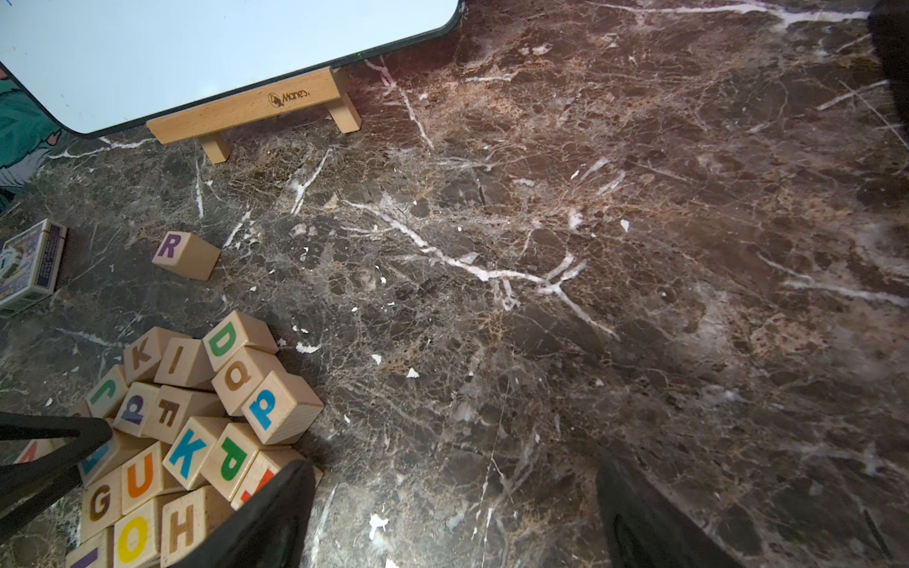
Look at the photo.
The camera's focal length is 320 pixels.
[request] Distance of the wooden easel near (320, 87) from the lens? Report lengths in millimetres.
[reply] Somewhere near 254 millimetres.
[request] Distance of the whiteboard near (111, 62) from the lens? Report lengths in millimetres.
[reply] Somewhere near 274 millimetres.
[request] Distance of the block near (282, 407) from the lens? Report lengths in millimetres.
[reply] Somewhere near 190 millimetres.
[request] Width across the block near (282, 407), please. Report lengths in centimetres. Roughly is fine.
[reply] I'd say 4 centimetres.
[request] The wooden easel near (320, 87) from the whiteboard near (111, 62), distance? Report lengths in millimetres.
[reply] Roughly 191 millimetres in a straight line.
